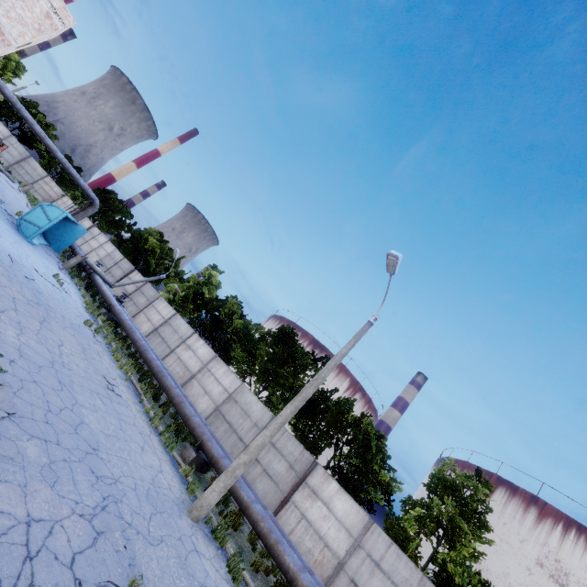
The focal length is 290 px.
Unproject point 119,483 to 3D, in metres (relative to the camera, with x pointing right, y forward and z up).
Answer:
(-4.02, 6.79, -4.40)

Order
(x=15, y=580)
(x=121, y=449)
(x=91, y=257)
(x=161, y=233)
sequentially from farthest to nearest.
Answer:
(x=161, y=233) → (x=91, y=257) → (x=121, y=449) → (x=15, y=580)

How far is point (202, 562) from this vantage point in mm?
7188

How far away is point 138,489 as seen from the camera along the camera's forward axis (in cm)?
730

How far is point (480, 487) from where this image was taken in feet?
40.9

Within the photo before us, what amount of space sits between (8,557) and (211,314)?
73.1 feet

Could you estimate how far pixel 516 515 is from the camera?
5634 centimetres

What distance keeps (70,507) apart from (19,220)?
19774 mm

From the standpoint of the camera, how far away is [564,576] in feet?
159

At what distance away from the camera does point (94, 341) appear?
1387 cm

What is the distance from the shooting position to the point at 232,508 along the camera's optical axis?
12.2 m

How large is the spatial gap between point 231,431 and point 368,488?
26.3 ft

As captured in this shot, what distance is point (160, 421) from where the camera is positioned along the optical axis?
11.9 m

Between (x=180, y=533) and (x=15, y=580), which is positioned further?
(x=180, y=533)

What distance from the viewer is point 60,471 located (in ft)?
17.9

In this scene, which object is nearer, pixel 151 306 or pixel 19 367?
pixel 19 367

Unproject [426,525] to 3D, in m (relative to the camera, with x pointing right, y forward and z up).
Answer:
(5.57, 12.34, -9.73)

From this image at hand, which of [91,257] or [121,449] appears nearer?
[121,449]

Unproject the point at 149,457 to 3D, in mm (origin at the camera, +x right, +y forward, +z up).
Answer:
(-4530, 9203, -5134)

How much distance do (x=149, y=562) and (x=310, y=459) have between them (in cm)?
862

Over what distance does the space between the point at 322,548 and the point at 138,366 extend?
40.8ft

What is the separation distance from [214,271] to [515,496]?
73.1 metres

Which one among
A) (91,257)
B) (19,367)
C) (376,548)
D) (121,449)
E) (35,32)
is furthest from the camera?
(91,257)
